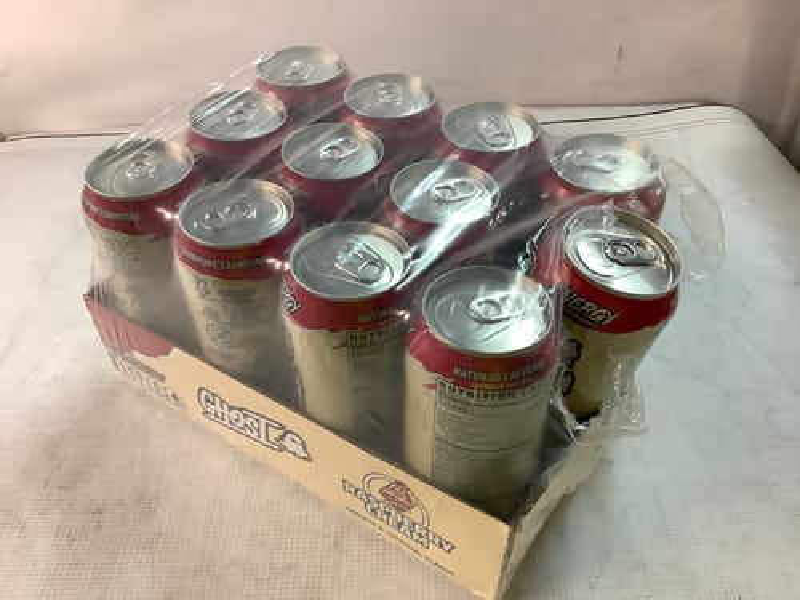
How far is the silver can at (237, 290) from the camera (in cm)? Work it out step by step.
Opposite edges: (259, 179), (253, 386)
Actual span ≈ 11.5 cm
Apparent span = √((259 − 253)² + (386 − 179)²) = 207 px
Focal length ≈ 720 px
Depth = focal length × actual span ÷ apparent span = 720 × 11.5 ÷ 207 = 40.0 cm
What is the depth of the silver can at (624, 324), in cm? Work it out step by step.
Opposite edges: (592, 206), (592, 416)
Actual span ≈ 11.5 cm
Apparent span = 416 − 206 = 210 px
Depth = focal length × actual span ÷ apparent span = 720 × 11.5 ÷ 210 = 39.4 cm
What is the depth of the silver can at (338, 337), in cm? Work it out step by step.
Opposite edges: (352, 220), (342, 434)
Actual span ≈ 11.2 cm
Apparent span = √((352 − 342)² + (434 − 220)²) = 214 px
Depth = focal length × actual span ÷ apparent span = 720 × 11.2 ÷ 214 = 37.7 cm
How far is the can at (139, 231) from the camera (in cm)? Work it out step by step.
Opposite edges: (150, 138), (147, 328)
Actual span ≈ 11.2 cm
Apparent span = √((150 − 147)² + (328 − 138)²) = 190 px
Depth = focal length × actual span ÷ apparent span = 720 × 11.2 ÷ 190 = 42.4 cm
